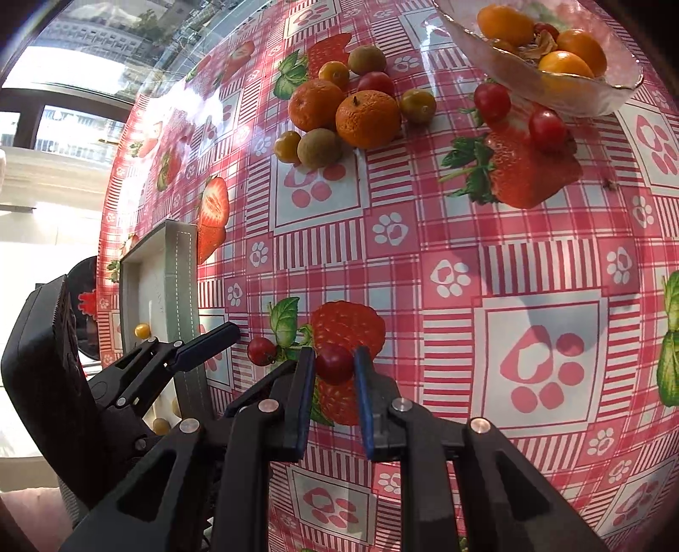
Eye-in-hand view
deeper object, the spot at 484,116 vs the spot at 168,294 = The spot at 168,294
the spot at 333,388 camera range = 151 millimetres
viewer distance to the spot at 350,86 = 147 millimetres
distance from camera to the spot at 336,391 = 150 millimetres
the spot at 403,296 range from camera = 131 millimetres
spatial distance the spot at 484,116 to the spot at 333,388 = 183 millimetres
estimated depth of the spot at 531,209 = 96 millimetres
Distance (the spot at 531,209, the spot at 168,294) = 266 millimetres
